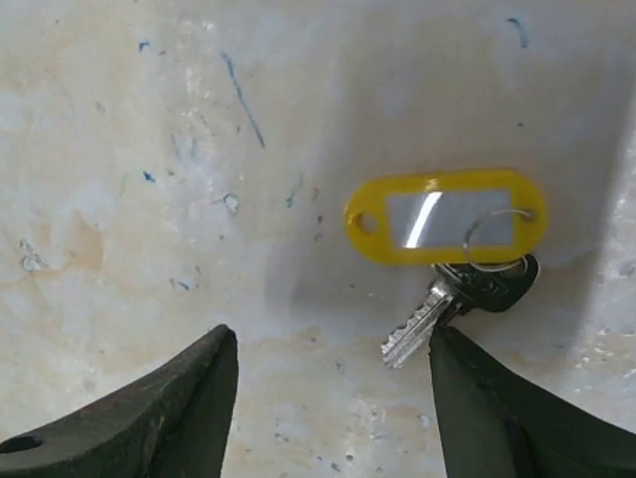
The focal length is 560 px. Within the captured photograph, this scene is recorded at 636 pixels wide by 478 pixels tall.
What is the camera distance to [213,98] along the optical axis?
144 mm

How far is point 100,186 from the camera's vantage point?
168mm

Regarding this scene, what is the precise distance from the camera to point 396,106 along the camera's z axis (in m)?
0.128

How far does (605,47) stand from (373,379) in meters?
0.104

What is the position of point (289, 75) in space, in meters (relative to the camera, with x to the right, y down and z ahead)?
(-0.007, -0.039, 0.134)

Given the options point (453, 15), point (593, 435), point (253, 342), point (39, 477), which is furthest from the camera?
point (253, 342)

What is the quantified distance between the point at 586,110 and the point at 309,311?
88 millimetres

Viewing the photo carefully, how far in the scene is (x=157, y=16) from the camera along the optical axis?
0.460ft

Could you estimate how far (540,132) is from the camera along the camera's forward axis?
119 mm

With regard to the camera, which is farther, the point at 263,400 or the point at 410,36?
the point at 263,400

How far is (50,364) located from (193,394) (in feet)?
0.442

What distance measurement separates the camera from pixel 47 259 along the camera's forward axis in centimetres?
18.9

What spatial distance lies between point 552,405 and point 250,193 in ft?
0.306

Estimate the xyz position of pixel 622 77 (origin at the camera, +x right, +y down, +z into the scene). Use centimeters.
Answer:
(6.1, -3.2, 11.0)

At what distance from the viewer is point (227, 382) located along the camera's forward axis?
0.433ft

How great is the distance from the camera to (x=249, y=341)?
0.568 feet

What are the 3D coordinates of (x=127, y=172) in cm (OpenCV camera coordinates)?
(-5.4, -1.9, 16.3)

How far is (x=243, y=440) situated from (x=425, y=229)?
0.105m

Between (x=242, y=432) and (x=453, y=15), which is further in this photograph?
(x=242, y=432)

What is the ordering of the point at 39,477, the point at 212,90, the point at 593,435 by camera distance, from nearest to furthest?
1. the point at 39,477
2. the point at 593,435
3. the point at 212,90

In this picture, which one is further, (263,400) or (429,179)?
(263,400)

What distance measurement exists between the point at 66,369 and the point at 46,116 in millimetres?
96

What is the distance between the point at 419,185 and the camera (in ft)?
0.437
